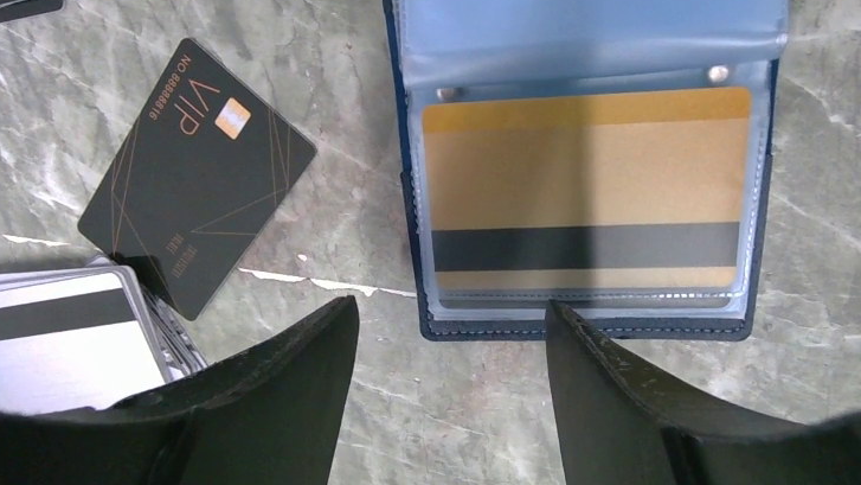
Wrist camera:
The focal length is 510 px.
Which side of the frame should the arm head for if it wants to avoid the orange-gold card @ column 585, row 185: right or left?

left

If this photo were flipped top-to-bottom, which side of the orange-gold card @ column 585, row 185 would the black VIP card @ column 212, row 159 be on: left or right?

left

